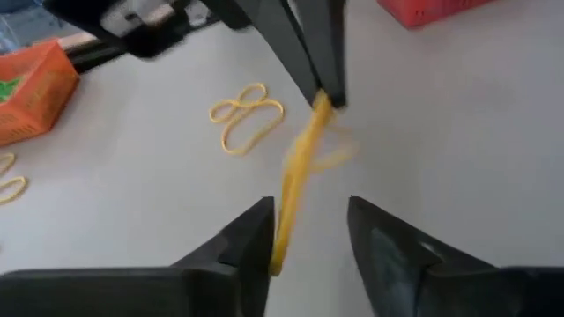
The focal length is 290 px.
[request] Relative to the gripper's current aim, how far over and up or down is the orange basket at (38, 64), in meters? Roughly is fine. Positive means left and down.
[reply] [0.31, -0.05]
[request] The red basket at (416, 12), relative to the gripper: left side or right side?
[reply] right
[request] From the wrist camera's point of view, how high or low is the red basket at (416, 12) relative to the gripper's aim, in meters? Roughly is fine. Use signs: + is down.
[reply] -0.10
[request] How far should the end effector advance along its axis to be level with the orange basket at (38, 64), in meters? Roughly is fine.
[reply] 0.27
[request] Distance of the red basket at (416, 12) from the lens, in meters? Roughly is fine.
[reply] 0.27
